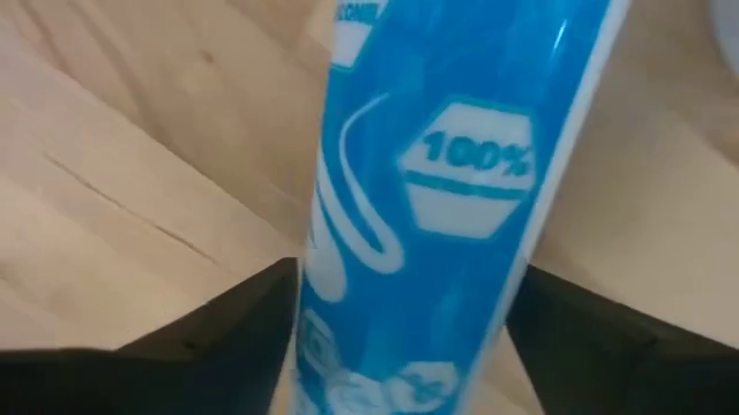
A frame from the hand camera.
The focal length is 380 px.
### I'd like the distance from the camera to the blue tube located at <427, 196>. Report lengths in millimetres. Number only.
70

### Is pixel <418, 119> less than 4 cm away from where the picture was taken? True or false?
False.

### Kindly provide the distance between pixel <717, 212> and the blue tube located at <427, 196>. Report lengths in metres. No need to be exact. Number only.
0.08

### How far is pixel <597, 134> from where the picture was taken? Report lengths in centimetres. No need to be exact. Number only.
9

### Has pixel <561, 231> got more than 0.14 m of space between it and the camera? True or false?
False.

